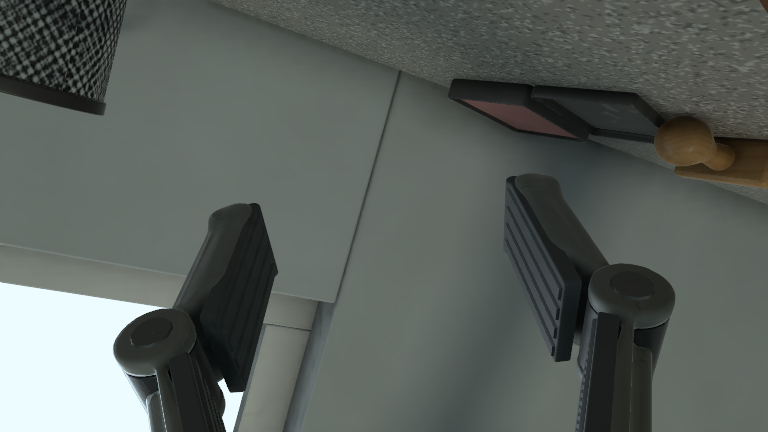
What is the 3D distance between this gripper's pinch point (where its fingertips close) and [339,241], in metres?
0.31

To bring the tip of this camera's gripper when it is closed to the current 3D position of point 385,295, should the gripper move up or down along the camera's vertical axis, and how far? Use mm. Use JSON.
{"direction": "down", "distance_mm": 64}

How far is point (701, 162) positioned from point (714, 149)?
0.035 ft

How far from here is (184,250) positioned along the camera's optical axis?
40.2cm

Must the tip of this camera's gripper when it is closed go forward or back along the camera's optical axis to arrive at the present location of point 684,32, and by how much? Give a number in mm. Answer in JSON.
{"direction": "forward", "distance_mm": 68}

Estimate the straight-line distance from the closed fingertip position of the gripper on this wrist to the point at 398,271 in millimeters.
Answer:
332

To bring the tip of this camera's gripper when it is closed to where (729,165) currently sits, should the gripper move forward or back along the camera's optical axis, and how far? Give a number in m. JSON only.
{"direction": "forward", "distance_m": 0.202}

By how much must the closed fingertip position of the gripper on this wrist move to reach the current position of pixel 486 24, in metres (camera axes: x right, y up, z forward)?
(0.051, 0.106, 0.123)

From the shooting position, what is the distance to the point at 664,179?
0.55 metres

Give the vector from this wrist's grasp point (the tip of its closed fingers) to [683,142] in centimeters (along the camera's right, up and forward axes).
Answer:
(18.1, 5.3, 17.4)

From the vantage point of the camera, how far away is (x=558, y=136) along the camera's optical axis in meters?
0.45

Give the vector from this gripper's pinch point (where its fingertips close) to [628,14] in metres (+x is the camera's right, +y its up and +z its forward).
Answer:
(0.096, 0.088, 0.066)

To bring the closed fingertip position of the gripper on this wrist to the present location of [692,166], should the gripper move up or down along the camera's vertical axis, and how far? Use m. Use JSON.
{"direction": "up", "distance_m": 0.043}

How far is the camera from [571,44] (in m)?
0.25

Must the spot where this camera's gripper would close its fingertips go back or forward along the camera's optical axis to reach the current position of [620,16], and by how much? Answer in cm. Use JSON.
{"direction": "forward", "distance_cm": 7.0}

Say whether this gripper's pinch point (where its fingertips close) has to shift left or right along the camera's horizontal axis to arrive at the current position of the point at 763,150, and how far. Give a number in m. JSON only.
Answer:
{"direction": "right", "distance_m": 0.239}

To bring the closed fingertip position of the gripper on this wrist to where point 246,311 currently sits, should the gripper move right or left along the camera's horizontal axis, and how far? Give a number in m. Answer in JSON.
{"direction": "left", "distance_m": 0.034}

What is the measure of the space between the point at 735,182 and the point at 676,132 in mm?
64

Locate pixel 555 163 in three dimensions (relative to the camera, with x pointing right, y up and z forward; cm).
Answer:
(16.8, 5.2, 50.0)
